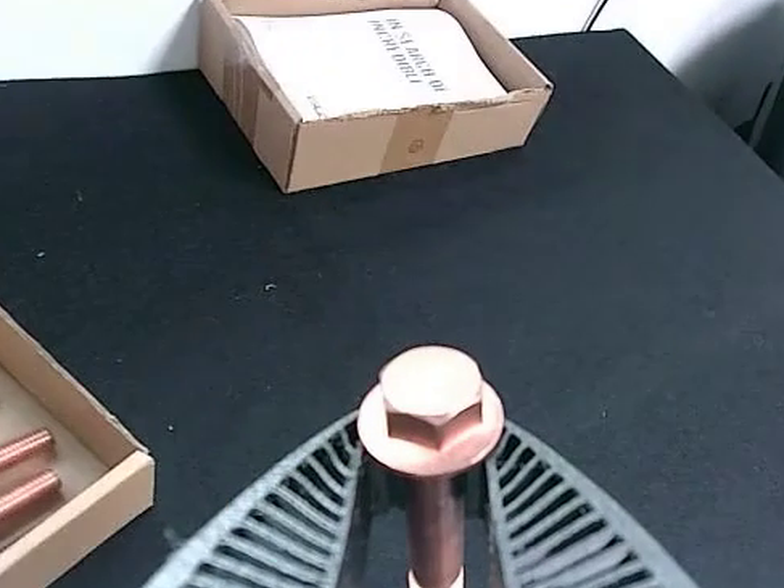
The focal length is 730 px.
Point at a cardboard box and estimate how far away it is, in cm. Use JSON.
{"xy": [309, 153], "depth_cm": 39.0}
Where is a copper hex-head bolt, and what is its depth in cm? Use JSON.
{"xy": [432, 419], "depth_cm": 10.5}
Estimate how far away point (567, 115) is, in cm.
58.4
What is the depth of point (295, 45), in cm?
42.6
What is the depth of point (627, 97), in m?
0.639
